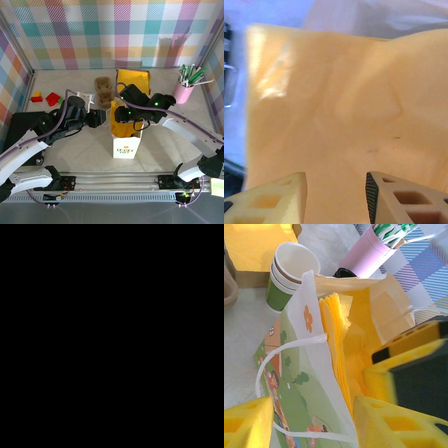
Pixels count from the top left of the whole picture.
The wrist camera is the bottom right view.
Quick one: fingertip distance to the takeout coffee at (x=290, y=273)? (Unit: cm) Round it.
Something like 28 cm.

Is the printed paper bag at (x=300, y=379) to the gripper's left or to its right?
The printed paper bag at (x=300, y=379)? left.

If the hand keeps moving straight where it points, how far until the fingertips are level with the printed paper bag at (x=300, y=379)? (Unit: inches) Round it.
That'd be 3 in.

